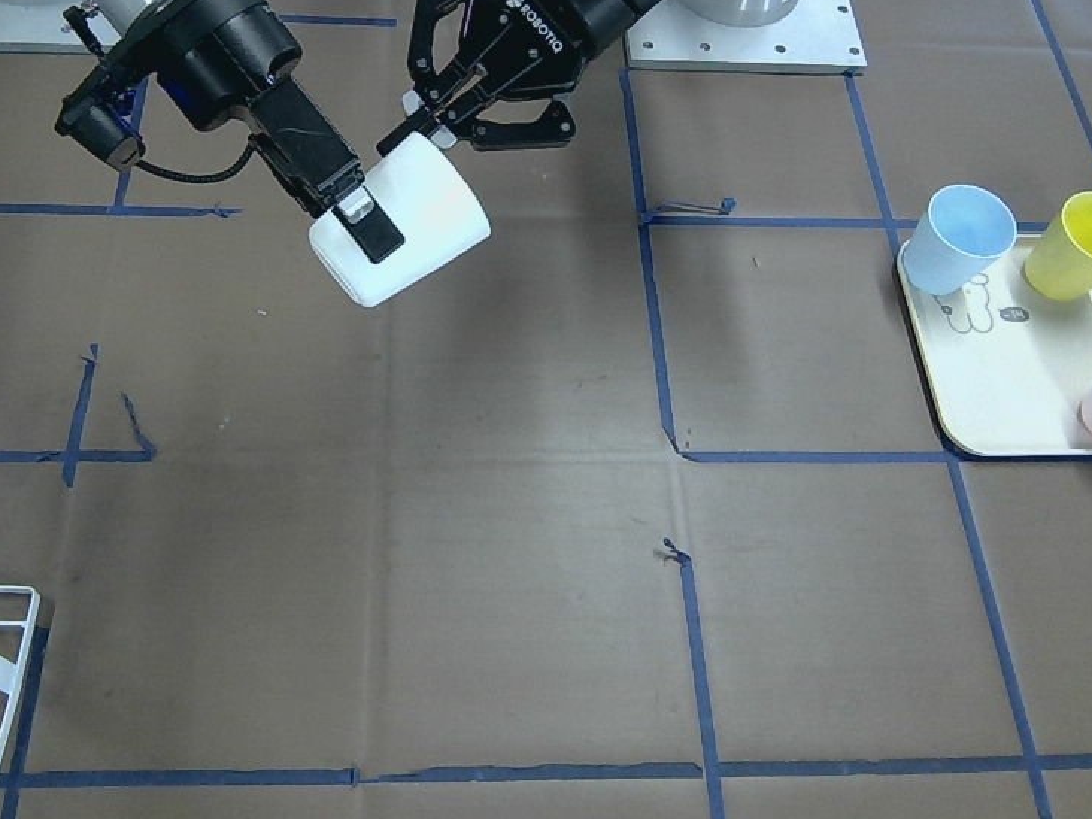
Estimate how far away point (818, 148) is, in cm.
103.6
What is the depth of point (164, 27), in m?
0.542
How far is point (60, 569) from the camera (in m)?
0.798
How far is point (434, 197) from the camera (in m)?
0.568
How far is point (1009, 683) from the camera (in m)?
0.789
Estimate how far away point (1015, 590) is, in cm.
82.6
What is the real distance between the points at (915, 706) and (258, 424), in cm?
55.3
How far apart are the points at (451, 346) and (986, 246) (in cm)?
48.1
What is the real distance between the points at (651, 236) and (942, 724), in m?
0.464
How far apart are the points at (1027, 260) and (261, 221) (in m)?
0.709
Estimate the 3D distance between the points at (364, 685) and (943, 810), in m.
0.423
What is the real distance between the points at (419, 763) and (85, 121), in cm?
49.6
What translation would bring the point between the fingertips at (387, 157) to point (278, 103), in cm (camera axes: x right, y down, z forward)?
-4.8, -1.5, -8.5
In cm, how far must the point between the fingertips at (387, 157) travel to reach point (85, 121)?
16.5
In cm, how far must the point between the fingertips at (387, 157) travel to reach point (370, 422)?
32.6
